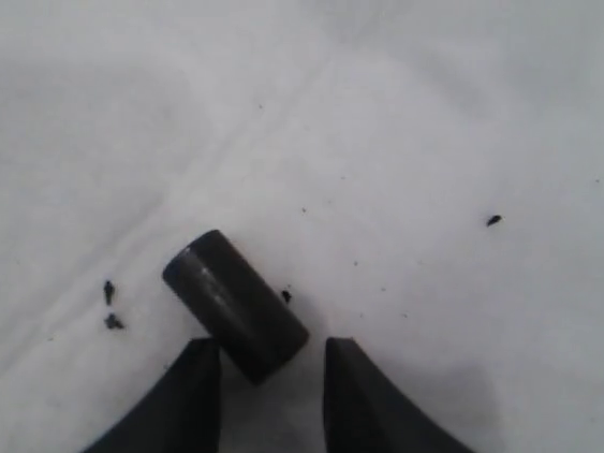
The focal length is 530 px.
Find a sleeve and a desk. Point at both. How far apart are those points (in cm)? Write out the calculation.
Sleeve: at (235, 305), depth ≈ 11.6 cm
Desk: at (415, 107), depth ≈ 15.5 cm
Difference across the image ≈ 7.3 cm
Depth difference = 15.5 - 11.6 = 3.9 cm
Total distance = √(difference across the image² + depth difference²) = √(7.3² + 3.9²) = 8.3 cm
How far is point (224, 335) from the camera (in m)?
0.116
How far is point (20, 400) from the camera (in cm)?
11.6
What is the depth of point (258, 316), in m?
0.117
